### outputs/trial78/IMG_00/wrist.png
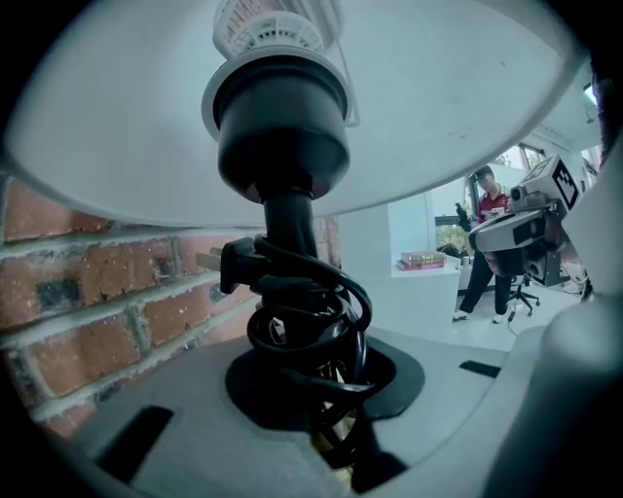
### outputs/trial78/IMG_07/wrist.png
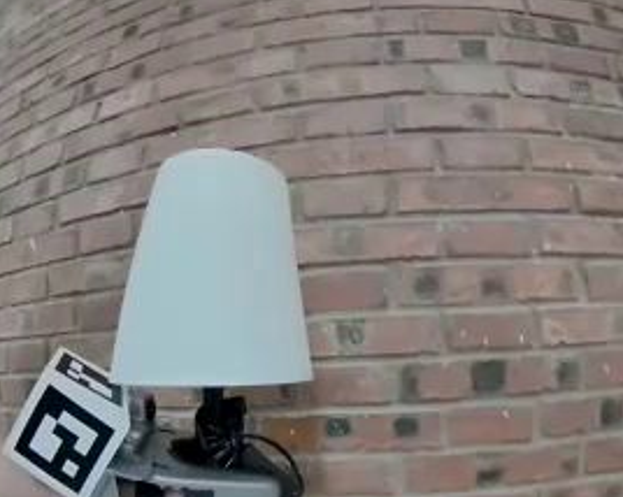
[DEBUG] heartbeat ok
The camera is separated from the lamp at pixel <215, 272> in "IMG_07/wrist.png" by 0.8ft.
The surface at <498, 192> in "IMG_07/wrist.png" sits 1.4ft from the camera.
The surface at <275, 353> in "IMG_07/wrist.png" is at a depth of 0.8ft.
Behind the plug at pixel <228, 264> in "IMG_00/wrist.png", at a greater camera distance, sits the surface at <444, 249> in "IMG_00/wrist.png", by 5.1ft.
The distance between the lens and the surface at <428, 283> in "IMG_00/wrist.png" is 2.0ft.
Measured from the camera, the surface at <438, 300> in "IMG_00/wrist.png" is 1.9ft away.
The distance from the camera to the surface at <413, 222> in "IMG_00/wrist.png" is 5.4ft.
